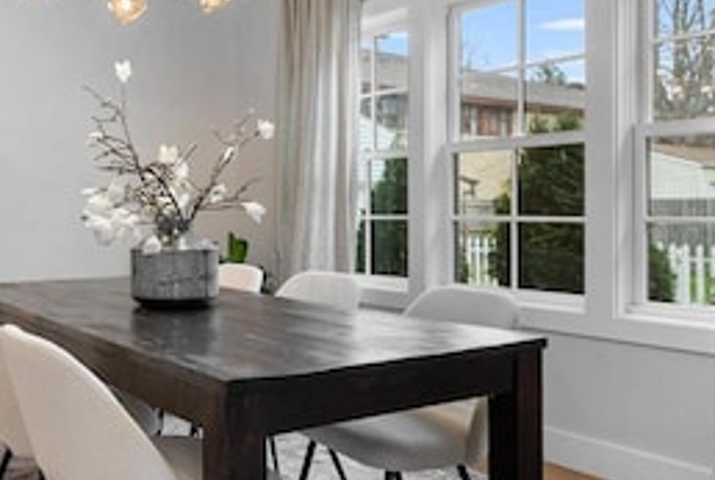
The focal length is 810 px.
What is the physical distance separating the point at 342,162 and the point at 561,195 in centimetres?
117

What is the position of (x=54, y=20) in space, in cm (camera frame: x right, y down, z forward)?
(-176, -128, 442)

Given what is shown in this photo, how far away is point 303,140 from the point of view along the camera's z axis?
451 centimetres

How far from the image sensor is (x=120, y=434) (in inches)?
54.1

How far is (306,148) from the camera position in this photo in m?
4.48

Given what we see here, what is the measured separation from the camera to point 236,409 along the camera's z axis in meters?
1.44

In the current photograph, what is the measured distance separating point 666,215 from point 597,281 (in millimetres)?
353

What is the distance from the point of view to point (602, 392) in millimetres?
3440

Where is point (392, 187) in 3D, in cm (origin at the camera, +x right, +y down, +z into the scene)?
(15, -28, 440)

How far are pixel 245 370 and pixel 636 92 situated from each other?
7.97ft

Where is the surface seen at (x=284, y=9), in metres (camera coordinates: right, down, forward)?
(-0.45, -1.34, 4.69)

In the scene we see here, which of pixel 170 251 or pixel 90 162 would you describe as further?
pixel 90 162

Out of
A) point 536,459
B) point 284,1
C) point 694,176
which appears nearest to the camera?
point 536,459

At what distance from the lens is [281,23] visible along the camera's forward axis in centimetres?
473

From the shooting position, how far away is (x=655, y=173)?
341 cm

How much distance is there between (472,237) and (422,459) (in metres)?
2.02

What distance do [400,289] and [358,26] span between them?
139 centimetres

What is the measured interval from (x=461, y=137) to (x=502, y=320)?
1.74m

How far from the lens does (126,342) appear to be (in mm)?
1779

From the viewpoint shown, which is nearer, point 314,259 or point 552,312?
point 552,312

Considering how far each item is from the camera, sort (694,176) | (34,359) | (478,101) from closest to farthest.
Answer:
(34,359), (694,176), (478,101)

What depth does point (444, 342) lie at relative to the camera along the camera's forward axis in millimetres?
1919

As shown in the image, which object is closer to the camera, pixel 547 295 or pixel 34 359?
pixel 34 359
